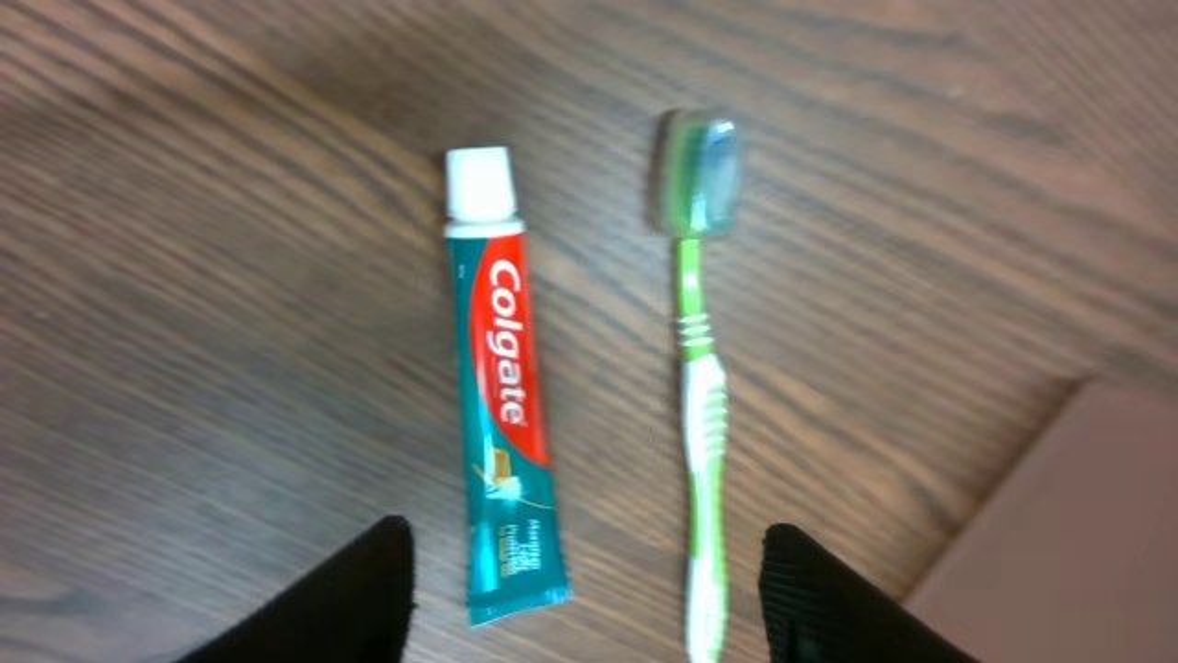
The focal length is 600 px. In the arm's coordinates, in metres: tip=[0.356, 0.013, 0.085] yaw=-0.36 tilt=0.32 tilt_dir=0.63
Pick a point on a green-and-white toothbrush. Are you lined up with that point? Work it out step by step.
Green-and-white toothbrush: at (702, 144)
Where the gripper would land: (540, 408)
Error right in the image: about 0.045 m
Error up in the image: about 0.071 m
Image right, in the arm's axes = (cos(yaw), sin(yaw)) = (cos(-0.36), sin(-0.36)) = (0.936, -0.352)
Image up, in the arm's axes = (-sin(yaw), cos(yaw)) = (0.352, 0.936)
Move = error right * image right + error up * image up = 0.045 * (0.936, -0.352) + 0.071 * (0.352, 0.936) = (0.067, 0.051) m
Goal = tip + move = (0.356, 0.013) + (0.067, 0.051) = (0.423, 0.064) m
Distance to move = sqrt(0.067^2 + 0.051^2) = 0.084 m
Lined up (within 0.02 m)? 0.084 >= 0.02, so no
